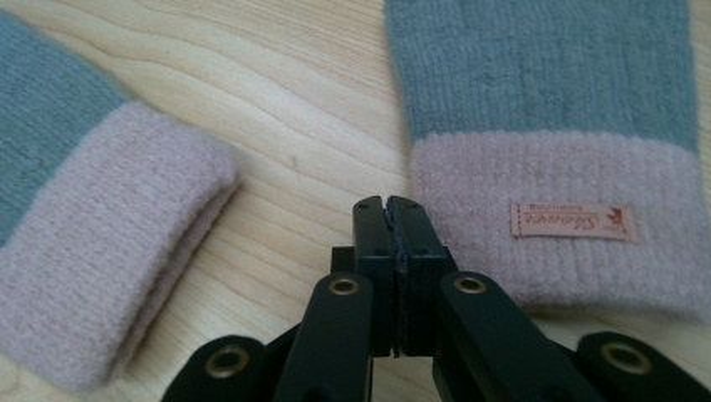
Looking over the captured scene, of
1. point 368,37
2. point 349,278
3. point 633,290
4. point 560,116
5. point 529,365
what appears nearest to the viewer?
point 529,365

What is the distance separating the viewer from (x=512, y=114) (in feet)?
0.411

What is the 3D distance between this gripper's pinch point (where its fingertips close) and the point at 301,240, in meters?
0.028

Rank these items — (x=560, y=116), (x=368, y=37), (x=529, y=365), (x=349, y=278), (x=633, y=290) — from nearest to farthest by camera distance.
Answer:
(x=529, y=365) → (x=349, y=278) → (x=633, y=290) → (x=560, y=116) → (x=368, y=37)

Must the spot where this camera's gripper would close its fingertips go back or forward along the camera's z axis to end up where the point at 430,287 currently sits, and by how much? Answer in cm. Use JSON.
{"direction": "back", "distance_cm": 3.8}

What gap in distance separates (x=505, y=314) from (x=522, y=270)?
0.050 metres

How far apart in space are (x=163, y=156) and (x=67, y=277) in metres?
0.044

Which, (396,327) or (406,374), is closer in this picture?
(396,327)

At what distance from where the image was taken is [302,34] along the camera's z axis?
14.7cm

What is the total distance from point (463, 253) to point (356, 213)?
2.9 cm

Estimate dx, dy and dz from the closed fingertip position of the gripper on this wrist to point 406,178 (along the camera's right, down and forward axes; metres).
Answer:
(0.009, -0.014, 0.012)

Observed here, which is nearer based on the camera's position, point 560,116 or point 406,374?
point 406,374

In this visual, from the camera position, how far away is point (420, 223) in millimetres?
86

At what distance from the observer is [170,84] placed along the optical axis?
14.3cm

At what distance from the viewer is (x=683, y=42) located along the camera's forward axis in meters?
0.131

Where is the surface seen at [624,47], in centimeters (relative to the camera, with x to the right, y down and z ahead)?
(9.8, -5.6, 13.1)

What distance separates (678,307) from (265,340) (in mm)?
120

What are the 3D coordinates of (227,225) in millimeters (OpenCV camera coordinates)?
(-43, 8, 122)

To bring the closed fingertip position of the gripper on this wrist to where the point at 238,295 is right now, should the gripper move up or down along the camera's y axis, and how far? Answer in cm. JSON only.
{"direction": "down", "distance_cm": 2.3}

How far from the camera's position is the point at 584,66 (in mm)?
130

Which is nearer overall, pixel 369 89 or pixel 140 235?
pixel 140 235

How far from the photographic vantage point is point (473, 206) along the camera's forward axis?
0.333 ft

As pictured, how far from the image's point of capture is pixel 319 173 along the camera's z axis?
0.127 meters

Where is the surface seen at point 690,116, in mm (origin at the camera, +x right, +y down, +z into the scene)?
(113, -29, 123)

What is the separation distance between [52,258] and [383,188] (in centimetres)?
10.2

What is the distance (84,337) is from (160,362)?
22mm

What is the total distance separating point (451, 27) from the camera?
0.138 meters
